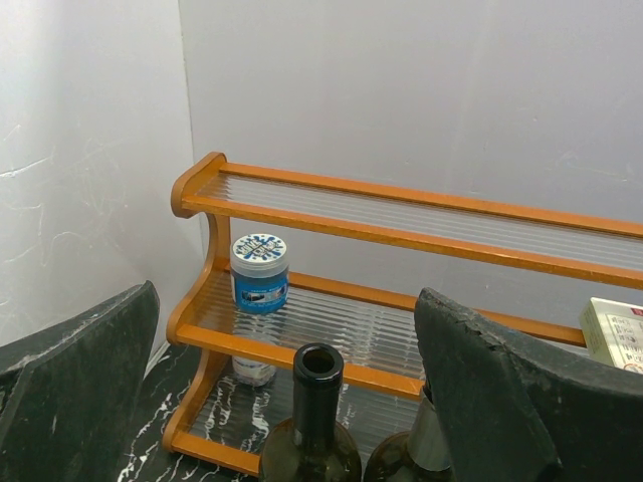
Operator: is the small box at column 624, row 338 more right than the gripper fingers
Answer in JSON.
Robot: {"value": true}
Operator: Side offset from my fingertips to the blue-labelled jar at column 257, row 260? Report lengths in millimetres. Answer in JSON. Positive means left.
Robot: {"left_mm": 31}
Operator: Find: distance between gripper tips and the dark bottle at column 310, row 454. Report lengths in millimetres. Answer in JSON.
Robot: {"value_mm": 175}
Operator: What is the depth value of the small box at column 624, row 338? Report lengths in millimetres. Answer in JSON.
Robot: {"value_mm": 410}
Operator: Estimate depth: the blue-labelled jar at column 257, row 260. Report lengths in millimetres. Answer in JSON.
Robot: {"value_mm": 451}
